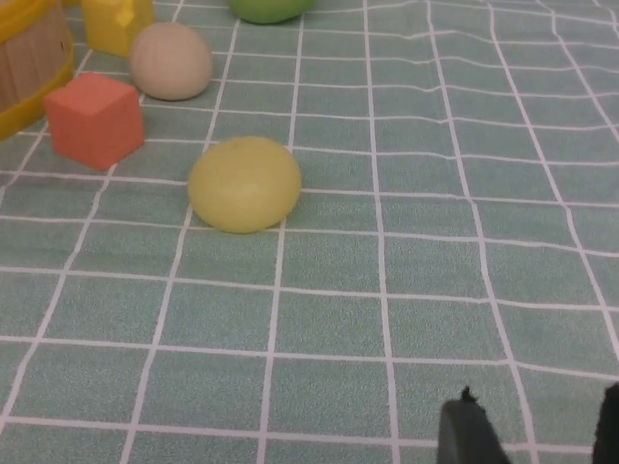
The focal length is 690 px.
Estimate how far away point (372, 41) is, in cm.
48.6
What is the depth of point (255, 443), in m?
0.231
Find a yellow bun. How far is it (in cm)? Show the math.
Position in the image: (243, 184)
Edges: (187, 184), (301, 184)
Size in pixels = 301 − 187 = 114 px
Real size ≈ 5.1 cm
Distance = focal length × real size / size in pixels = 690 × 5.1 / 114 = 30.9 cm
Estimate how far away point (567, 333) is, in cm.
26.5
